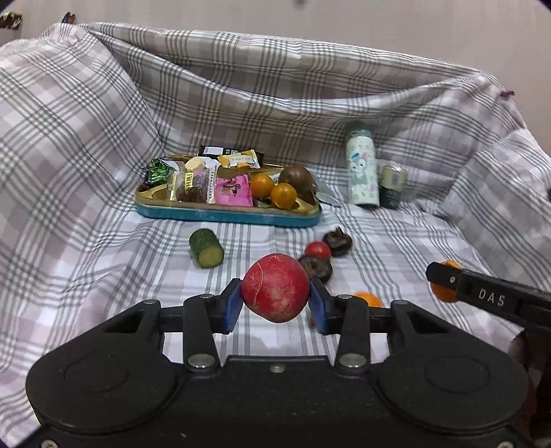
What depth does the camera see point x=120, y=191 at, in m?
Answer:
0.37 m
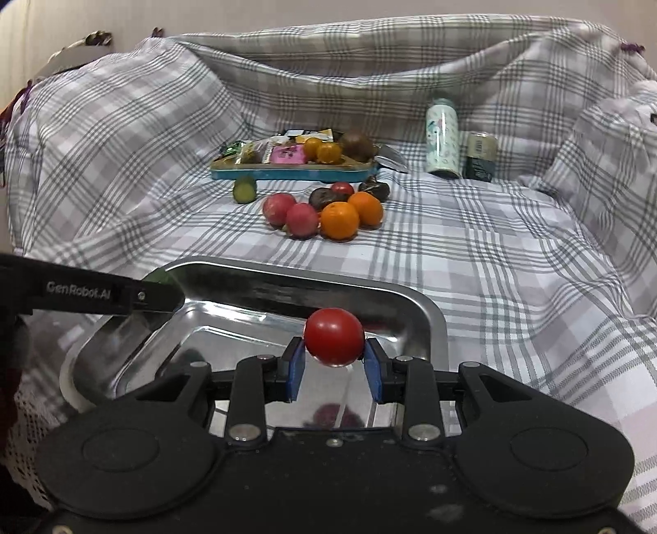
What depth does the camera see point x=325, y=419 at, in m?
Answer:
0.18 m
